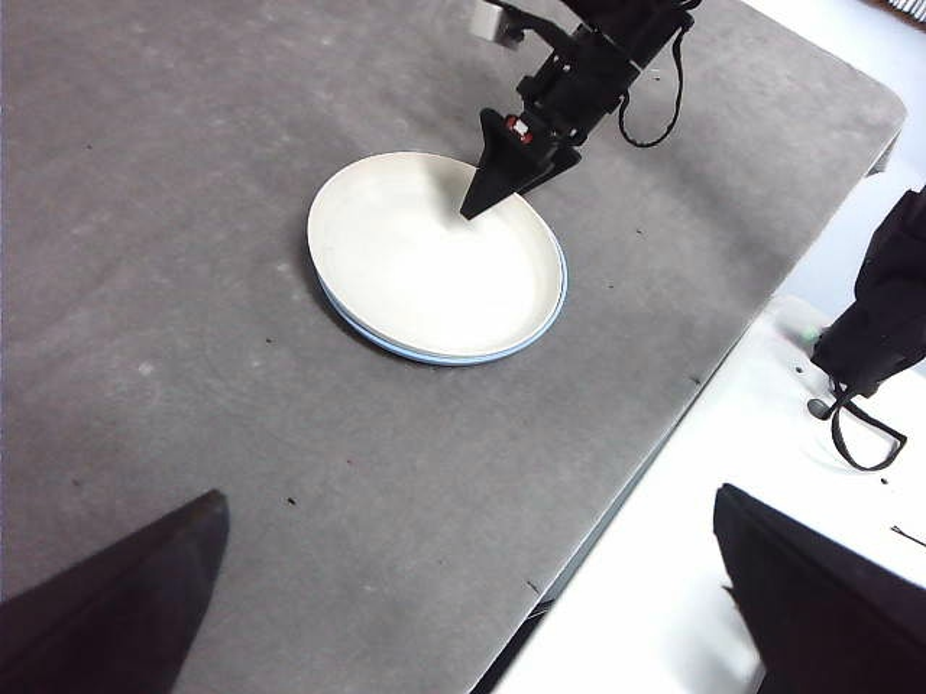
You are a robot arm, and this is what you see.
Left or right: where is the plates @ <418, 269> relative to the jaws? Left.
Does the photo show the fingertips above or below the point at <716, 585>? Above.
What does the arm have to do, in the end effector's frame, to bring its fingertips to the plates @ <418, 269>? Left by 4.5 centimeters, then down by 5.3 centimeters, then forward by 40.6 centimeters.
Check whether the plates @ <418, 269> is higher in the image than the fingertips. Yes.
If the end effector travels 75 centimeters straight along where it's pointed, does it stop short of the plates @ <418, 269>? No.
